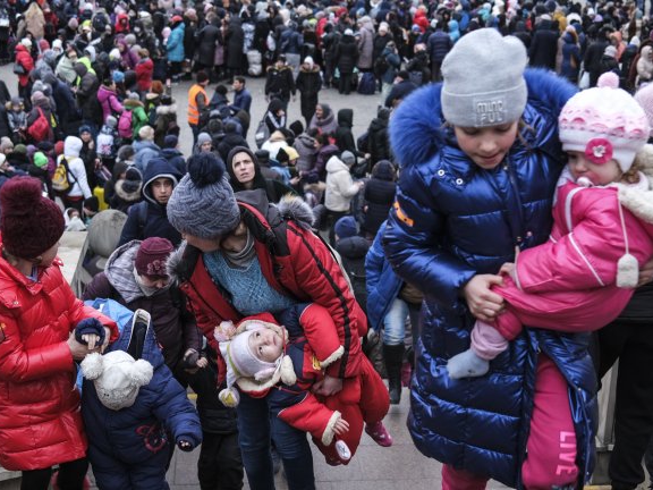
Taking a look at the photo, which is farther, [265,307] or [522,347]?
[265,307]

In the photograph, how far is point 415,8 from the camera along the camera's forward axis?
28787 millimetres

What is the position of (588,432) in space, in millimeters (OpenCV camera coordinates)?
(925, 661, 3791)

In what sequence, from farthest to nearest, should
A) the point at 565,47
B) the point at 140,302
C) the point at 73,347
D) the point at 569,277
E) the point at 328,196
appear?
the point at 565,47 → the point at 328,196 → the point at 140,302 → the point at 73,347 → the point at 569,277

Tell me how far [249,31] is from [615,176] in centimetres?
2304

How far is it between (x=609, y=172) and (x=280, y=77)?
56.0 feet

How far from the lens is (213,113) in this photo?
16.1 metres

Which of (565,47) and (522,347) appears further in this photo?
(565,47)

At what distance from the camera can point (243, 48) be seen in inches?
998

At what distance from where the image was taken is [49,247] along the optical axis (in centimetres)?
467

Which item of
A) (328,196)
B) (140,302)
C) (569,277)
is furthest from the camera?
(328,196)

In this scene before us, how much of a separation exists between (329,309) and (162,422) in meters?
0.96

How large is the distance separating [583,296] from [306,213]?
5.24 ft

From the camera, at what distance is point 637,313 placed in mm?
4530

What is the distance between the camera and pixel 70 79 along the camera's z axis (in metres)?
20.4

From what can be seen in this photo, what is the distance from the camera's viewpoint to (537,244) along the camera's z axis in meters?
3.78

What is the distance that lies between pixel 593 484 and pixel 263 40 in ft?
70.0

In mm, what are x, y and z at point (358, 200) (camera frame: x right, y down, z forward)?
(384, -532, 12788)

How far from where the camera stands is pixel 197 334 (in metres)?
5.82

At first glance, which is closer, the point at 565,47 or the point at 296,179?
the point at 296,179

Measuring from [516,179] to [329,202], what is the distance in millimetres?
10048

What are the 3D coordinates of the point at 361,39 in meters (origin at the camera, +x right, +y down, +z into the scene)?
(0.77, -4.60, 24.09)

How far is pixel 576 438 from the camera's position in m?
3.79
